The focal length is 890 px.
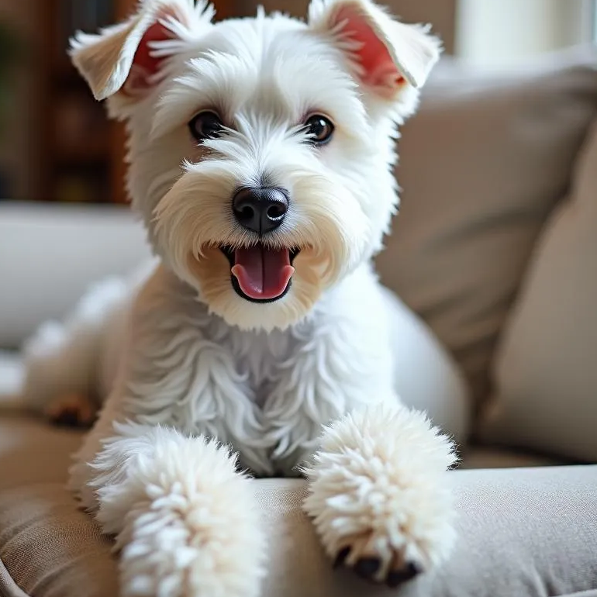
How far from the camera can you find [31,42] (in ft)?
15.4

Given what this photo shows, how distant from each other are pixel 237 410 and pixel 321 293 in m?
0.18

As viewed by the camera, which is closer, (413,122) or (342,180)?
(342,180)

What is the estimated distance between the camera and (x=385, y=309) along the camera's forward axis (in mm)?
1370

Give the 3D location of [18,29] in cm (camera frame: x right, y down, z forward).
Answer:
(-148, -143, 465)

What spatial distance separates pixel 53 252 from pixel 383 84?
4.04 feet

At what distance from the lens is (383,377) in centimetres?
117

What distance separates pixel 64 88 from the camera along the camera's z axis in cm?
426

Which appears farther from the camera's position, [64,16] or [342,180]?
[64,16]

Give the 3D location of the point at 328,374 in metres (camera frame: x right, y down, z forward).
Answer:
(0.04, 0.09, 1.13)

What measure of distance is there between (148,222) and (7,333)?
1.14 metres

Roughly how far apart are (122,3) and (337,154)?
2627mm

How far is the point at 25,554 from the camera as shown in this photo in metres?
0.92

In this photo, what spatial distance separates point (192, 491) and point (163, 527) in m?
0.05

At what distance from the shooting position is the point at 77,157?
4.19m

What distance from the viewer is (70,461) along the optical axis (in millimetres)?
1223

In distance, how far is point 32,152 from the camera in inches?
189

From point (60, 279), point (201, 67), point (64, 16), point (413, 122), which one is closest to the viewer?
point (201, 67)

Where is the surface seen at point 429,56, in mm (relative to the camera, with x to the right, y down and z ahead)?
(168, -310, 1142)

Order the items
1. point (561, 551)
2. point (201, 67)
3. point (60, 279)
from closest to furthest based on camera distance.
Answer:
point (561, 551) → point (201, 67) → point (60, 279)

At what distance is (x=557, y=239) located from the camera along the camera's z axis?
1.46 metres

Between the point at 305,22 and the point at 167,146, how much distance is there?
26 centimetres

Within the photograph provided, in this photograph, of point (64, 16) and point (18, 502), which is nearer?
point (18, 502)
